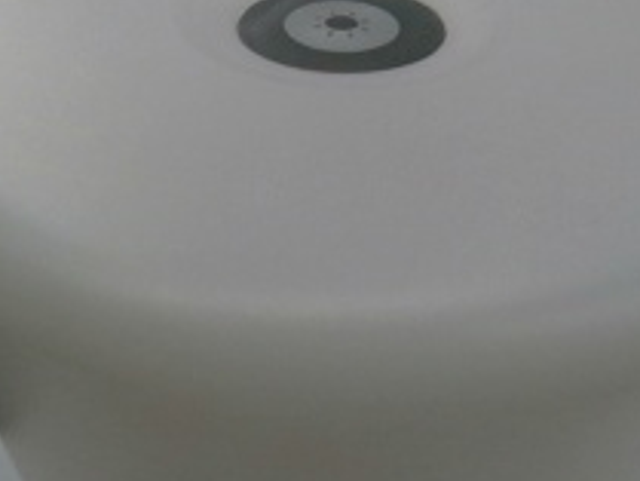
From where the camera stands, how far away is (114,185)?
46mm

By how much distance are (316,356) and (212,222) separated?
1.1 centimetres

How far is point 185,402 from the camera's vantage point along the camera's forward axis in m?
0.04

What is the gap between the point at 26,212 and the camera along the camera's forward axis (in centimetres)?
4.5

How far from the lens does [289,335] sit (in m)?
0.04

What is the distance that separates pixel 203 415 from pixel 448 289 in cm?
1.8

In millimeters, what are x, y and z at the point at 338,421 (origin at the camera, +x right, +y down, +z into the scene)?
(1, 11, 42)

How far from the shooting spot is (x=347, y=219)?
0.04 metres

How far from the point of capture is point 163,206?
0.04m

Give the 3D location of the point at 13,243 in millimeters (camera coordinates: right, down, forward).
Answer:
(-21, 0, 44)

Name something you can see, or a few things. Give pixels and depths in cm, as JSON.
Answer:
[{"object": "cylinder", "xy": [350, 261], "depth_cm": 4.3}]

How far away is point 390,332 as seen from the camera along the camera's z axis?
4.1cm

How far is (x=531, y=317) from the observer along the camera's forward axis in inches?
1.68
